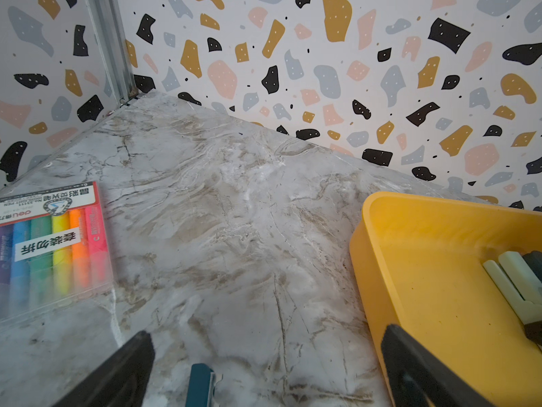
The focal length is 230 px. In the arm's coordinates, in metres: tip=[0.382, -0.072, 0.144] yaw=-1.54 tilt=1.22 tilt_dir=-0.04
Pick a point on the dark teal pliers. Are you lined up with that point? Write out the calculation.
Dark teal pliers: at (200, 383)
Spot straight below the gripper: (232, 389)
Error right in the picture ≈ -0.026 m
Error up in the picture ≈ 0.000 m
Picture right, in the arm's axes = (cos(yaw), sin(yaw)) = (cos(-1.54), sin(-1.54)) = (0.031, -1.000)
Picture up, in the arm's axes = (-sin(yaw), cos(yaw)) = (1.000, 0.031)
Move = error right × picture right + error up × picture up = -0.026 × (0.031, -1.000) + 0.000 × (1.000, 0.031) = (-0.001, 0.026) m
Goal = tip + move = (0.382, -0.072) + (-0.001, 0.026) = (0.381, -0.046) m
Distance to move = √((-0.001)² + 0.026²) = 0.026 m
Lined up (within 0.02 m)? 0.026 ≥ 0.02, so no
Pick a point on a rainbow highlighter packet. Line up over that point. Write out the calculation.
Rainbow highlighter packet: at (47, 239)
Spot straight below the gripper: (232, 389)
Error right in the picture ≈ -0.189 m
Error up in the picture ≈ 0.104 m
Picture right, in the arm's axes = (cos(yaw), sin(yaw)) = (cos(-1.54), sin(-1.54)) = (0.031, -1.000)
Picture up, in the arm's axes = (-sin(yaw), cos(yaw)) = (1.000, 0.031)
Move = error right × picture right + error up × picture up = -0.189 × (0.031, -1.000) + 0.104 × (1.000, 0.031) = (0.098, 0.192) m
Goal = tip + move = (0.382, -0.072) + (0.098, 0.192) = (0.480, 0.120) m
Distance to move = √(0.098² + 0.192²) = 0.216 m
Already lined up (within 0.02 m)? 0.216 ≥ 0.02, so no
